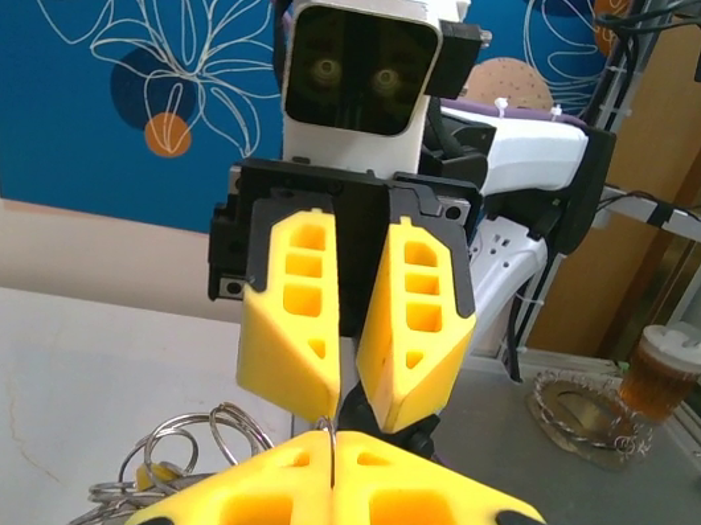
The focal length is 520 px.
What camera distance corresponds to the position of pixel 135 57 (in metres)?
0.65

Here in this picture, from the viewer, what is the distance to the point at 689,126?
92.5 centimetres

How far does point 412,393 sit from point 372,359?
0.03 metres

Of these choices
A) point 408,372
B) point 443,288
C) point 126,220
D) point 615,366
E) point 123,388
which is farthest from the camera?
point 615,366

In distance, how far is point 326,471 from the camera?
76mm

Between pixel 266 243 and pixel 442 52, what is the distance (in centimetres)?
7.8

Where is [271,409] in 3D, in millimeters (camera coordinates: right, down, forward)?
(-97, 181, 636)

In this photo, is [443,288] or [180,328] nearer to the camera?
[443,288]

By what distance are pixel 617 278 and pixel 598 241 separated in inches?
3.91

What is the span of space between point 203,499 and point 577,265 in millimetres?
1100

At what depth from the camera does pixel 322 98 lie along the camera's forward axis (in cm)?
16.1

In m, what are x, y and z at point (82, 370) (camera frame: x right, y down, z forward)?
(-0.330, 0.134, 0.621)

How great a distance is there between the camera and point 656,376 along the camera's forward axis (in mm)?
756

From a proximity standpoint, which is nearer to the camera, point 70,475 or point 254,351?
point 254,351

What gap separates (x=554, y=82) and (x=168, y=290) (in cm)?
61.9

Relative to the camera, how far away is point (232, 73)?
65.9cm

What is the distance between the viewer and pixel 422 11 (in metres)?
0.14

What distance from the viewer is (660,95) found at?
899 millimetres

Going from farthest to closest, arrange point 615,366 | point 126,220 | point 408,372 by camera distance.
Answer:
point 615,366, point 126,220, point 408,372

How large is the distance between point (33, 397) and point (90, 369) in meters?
0.07

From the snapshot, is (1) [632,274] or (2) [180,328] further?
(1) [632,274]

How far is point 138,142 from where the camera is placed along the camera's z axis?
0.69 meters

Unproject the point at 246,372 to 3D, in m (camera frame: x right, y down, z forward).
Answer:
(-0.030, 0.031, 0.148)
